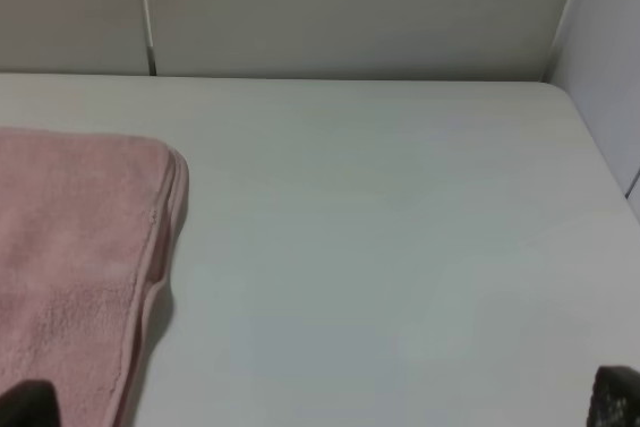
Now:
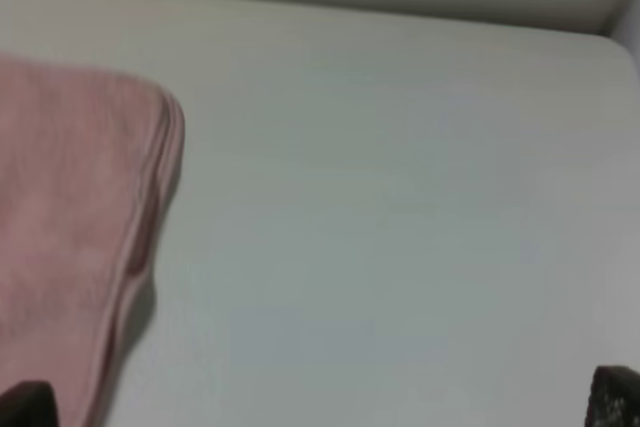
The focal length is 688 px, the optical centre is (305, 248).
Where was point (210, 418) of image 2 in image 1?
[229, 389]
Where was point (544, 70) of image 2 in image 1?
[493, 109]
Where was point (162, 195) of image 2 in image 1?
[173, 223]
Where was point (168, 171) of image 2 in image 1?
[177, 203]
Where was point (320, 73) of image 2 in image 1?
[301, 124]
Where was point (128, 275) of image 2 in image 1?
[149, 282]
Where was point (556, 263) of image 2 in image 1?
[524, 250]
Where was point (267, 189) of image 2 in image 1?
[265, 212]
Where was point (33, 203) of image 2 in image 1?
[63, 233]
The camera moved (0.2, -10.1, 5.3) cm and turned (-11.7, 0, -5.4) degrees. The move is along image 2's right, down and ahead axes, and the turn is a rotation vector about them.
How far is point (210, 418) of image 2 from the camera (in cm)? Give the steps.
In image 1: (229, 389)
Lens distortion: small
Corrected for the turn = (229, 389) rotated by (11.7, 0, 5.4) degrees = (224, 239)
Disparity in y = 239 - 418 = -179 px
Pixels from centre = 239 - 248 = -9 px
Depth = (focal length * move down - pixels from centre * move ahead) / disparity = (688 * (-10.1) - (-9) * 5.3) / (-179) = (-6948.8 - (-47.7)) / (-179) = -6901.1 / (-179) = 38.6 cm
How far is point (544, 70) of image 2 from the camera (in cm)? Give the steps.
In image 1: (493, 109)
Lens distortion: small
Corrected for the turn = (493, 109) rotated by (11.7, 0, 5.4) degrees = (525, -25)
Disparity in y = -25 - 70 = -95 px
Pixels from centre = -25 - 248 = -273 px
Depth = (focal length * move down - pixels from centre * move ahead) / disparity = (688 * (-10.1) - (-273) * 5.3) / (-95) = (-6948.8 - (-1446.9)) / (-95) = -5501.9 / (-95) = 57.9 cm
